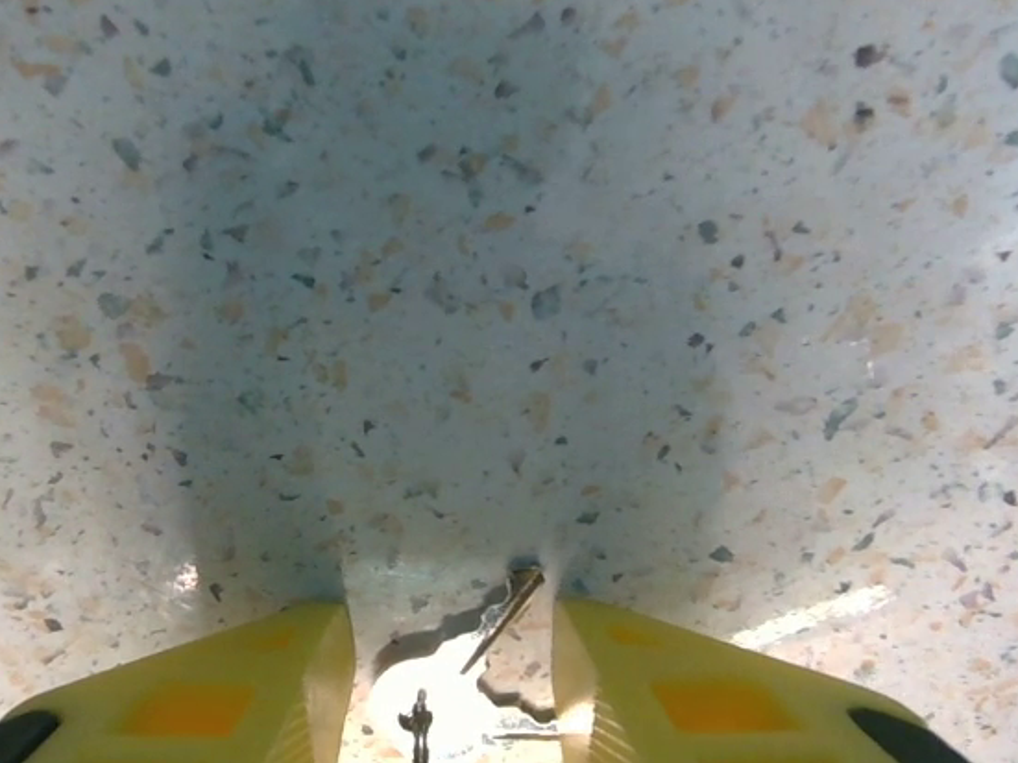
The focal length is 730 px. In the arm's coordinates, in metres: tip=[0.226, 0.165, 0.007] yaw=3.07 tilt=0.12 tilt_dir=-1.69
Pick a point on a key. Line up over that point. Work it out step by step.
Key: pixel (494, 623)
Where the gripper would land: (445, 636)
Gap right in the image ≈ 0.007 m
Gap up in the image ≈ 0.001 m
Image right, in the arm's axes = (cos(yaw), sin(yaw)) = (cos(3.07), sin(3.07)) = (-0.997, 0.072)
Image up, in the arm's axes = (-sin(yaw), cos(yaw)) = (-0.072, -0.997)
Move = gap right · image right + gap up · image up = 0.007 · (-0.997, 0.072) + 0.001 · (-0.072, -0.997) = (-0.007, 0.000) m
Target = tip + move = (0.226, 0.165) + (-0.007, 0.000) = (0.219, 0.165) m
Distance to move = √((-0.007)² + 0.000²) = 0.007 m
Lined up to begin with (within 0.02 m)? 0.007 < 0.02, so yes
